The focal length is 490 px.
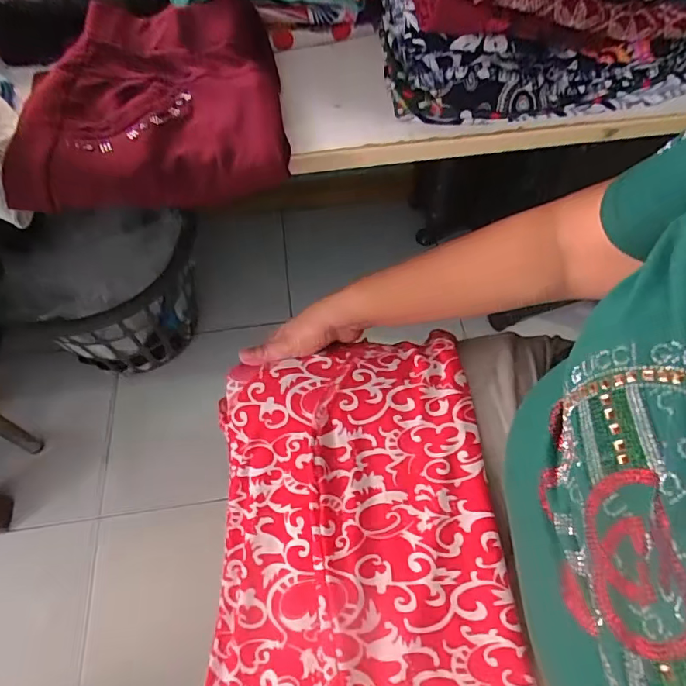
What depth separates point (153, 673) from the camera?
81.6 centimetres

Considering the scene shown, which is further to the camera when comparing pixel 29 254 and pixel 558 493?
pixel 29 254

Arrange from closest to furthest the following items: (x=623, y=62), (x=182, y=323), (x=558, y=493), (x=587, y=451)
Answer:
(x=587, y=451)
(x=558, y=493)
(x=623, y=62)
(x=182, y=323)

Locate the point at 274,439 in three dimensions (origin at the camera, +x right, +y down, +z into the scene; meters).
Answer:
(-0.066, 0.094, 0.474)

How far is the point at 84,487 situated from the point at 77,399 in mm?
185

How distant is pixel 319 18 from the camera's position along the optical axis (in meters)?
0.498

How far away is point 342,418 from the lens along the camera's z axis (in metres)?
0.457

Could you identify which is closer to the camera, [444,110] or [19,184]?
[19,184]

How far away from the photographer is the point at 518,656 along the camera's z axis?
0.342m

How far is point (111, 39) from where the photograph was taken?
1.549ft

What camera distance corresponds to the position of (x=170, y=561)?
0.900 meters

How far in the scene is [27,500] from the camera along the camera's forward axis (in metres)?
0.953

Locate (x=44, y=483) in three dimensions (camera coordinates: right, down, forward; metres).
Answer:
(-0.585, 0.276, 0.969)

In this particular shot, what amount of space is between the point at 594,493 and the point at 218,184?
1.204 ft

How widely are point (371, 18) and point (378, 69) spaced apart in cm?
4.6

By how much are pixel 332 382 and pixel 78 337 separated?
2.081 feet

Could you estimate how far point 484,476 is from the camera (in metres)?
0.412

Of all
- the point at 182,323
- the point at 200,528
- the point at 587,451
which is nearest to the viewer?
the point at 587,451

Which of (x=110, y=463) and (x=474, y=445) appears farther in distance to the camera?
(x=110, y=463)

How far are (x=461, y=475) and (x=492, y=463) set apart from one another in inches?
1.14

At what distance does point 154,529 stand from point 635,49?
0.999 meters

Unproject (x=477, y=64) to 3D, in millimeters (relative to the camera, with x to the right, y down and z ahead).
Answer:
(112, -231, 403)

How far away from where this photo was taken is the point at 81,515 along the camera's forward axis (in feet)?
3.073
